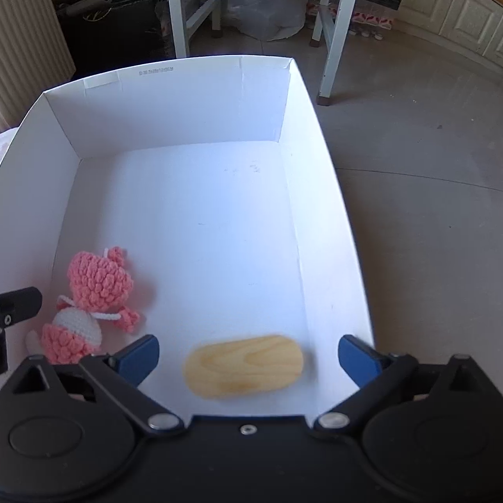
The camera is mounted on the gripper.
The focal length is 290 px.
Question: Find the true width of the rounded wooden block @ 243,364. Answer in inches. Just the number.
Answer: 1.6

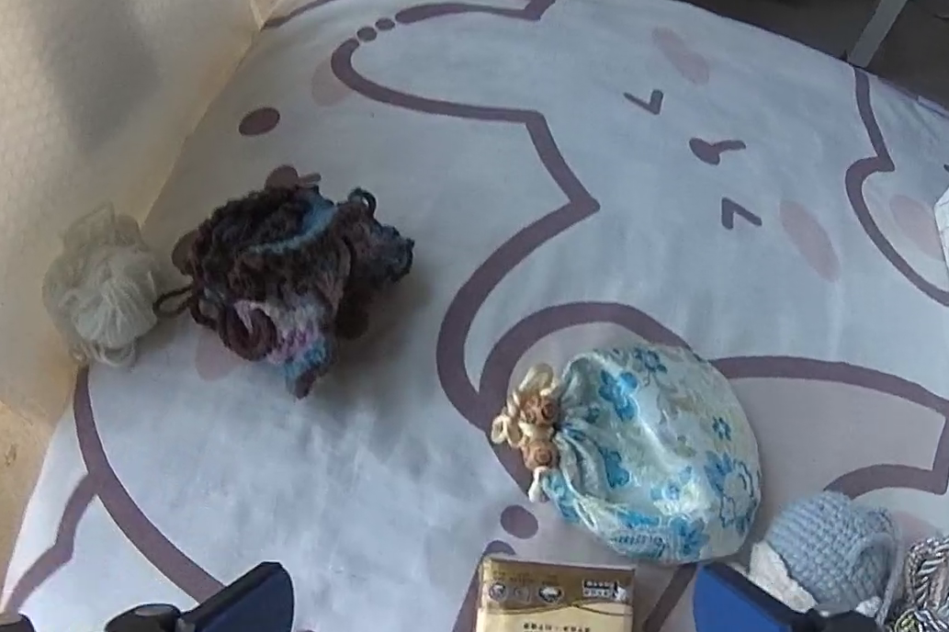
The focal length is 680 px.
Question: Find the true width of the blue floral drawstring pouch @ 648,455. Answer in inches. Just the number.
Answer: 4.0

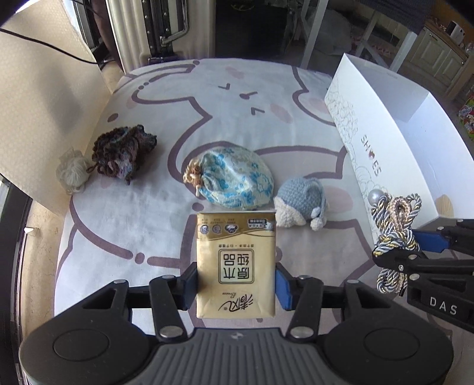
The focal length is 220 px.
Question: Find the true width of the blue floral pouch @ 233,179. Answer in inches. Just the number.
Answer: 4.1

